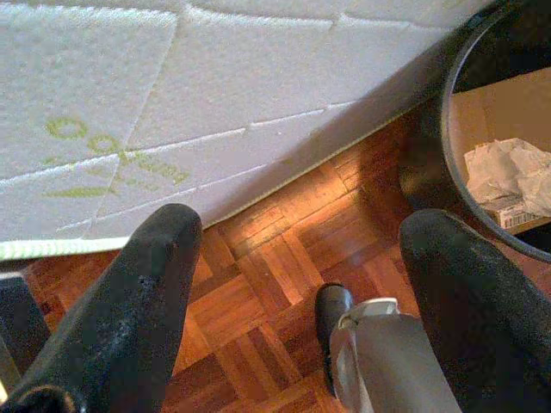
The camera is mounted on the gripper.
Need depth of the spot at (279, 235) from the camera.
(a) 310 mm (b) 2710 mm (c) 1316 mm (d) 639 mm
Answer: d
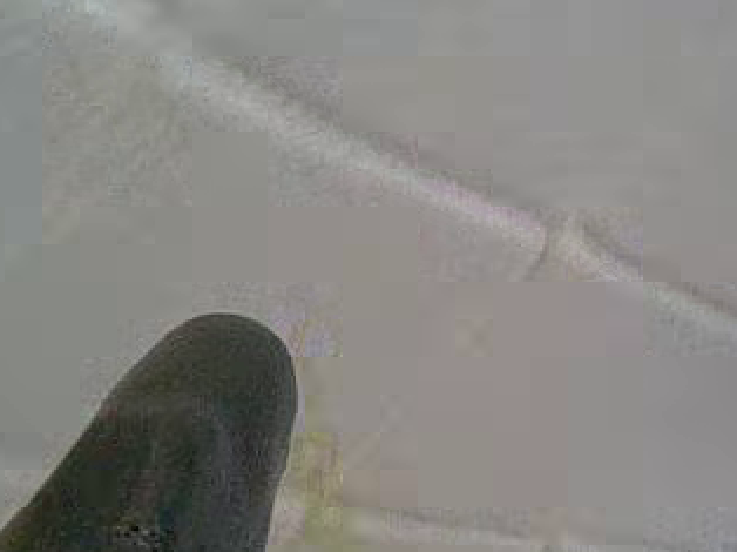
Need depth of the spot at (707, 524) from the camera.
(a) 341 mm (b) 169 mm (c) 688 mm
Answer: a
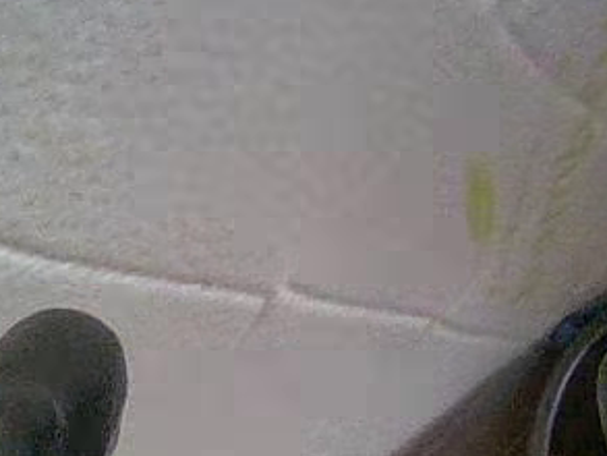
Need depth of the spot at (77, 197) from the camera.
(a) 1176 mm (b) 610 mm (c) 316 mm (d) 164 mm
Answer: d
